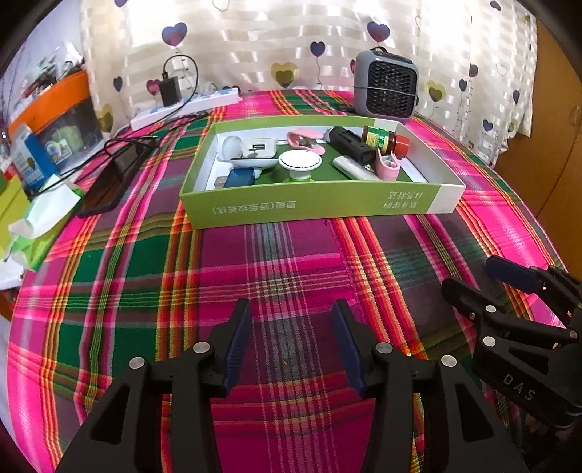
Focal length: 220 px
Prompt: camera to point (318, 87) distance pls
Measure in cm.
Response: 48.5 centimetres or so.

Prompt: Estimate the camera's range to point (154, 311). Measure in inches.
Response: Roughly 4.8 inches from the viewpoint.

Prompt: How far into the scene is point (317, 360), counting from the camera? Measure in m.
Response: Point (317, 360) sits about 0.108 metres away.

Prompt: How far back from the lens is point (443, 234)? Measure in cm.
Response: Maybe 16.5 centimetres.

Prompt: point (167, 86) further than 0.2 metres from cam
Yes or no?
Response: Yes

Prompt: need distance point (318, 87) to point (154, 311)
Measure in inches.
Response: 24.2 inches or so.

